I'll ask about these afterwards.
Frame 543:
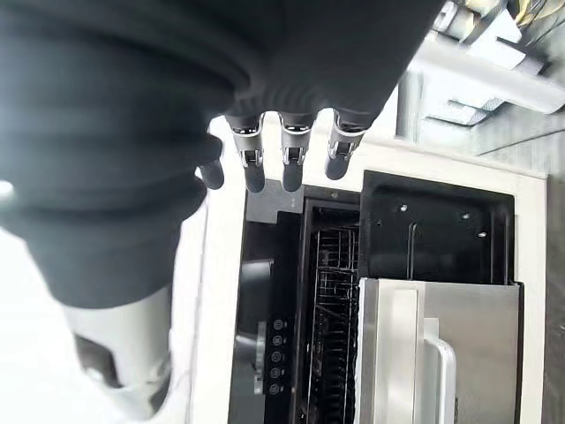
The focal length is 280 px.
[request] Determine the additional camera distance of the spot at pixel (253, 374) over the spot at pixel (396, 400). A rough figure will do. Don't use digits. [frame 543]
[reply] One hundred thirty-five millimetres.
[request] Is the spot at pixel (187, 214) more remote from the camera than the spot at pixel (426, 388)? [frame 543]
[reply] No.
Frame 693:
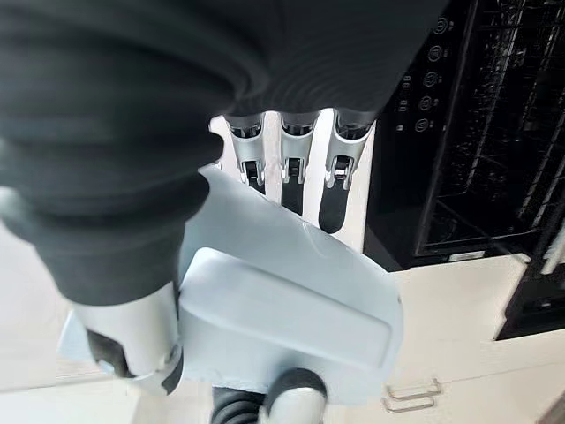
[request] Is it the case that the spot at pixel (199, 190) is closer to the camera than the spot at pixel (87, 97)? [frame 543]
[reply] No.
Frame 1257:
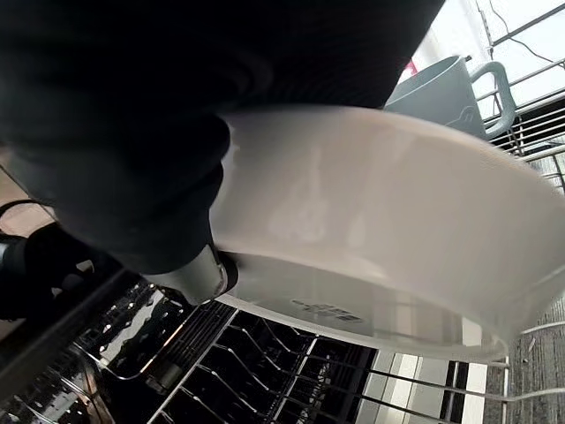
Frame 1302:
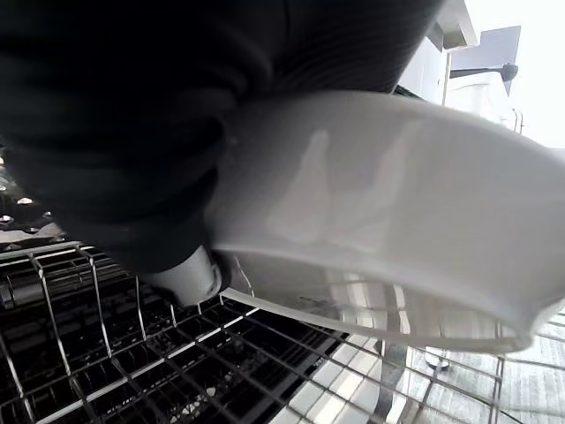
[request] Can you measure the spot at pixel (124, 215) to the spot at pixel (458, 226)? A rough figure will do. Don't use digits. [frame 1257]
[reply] Eighty-one millimetres.
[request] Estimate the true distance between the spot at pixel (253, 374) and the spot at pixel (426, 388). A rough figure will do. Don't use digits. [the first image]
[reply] Two hundred sixty-four millimetres.
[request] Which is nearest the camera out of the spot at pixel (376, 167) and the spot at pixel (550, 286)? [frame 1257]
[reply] The spot at pixel (376, 167).
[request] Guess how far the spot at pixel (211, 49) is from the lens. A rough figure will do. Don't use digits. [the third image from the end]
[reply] Fifty-one millimetres.
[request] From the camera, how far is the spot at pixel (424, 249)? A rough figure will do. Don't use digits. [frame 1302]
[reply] Sixty-seven millimetres.
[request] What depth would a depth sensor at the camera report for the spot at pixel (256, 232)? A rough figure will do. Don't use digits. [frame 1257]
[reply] Eighty-one millimetres.
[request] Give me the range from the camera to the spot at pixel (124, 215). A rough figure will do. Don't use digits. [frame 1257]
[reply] Sixty-two millimetres.
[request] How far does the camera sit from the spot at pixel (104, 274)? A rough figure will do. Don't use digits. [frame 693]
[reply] Sixty-two millimetres.
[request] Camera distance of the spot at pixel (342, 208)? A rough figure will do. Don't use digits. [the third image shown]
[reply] Seventy millimetres.
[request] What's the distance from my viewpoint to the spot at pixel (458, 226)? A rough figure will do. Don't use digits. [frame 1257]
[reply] Seventy-one millimetres.
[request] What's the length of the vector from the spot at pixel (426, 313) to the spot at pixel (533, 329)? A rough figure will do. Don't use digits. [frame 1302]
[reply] Fifty millimetres.
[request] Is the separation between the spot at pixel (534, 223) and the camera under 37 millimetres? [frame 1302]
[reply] No.
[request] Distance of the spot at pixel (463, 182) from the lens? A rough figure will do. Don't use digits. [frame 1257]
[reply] Sixty-eight millimetres.
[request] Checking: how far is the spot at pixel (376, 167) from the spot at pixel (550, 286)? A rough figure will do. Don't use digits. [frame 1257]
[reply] Seventy-nine millimetres.
